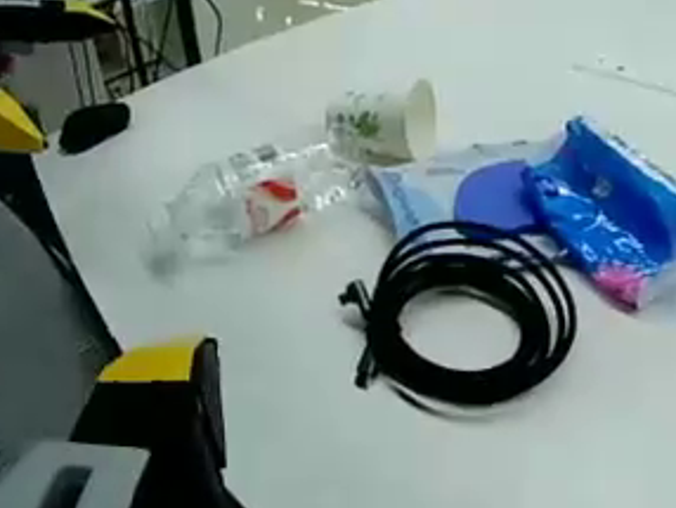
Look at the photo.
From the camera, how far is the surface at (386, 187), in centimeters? 36.3 cm
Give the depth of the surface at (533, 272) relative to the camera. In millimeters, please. 295 mm
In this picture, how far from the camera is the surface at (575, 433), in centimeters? 22.3 cm
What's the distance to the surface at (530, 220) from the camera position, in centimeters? 33.1 cm
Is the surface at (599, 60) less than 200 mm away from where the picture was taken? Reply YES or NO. NO
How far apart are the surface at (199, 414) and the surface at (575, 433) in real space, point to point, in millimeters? 202 mm
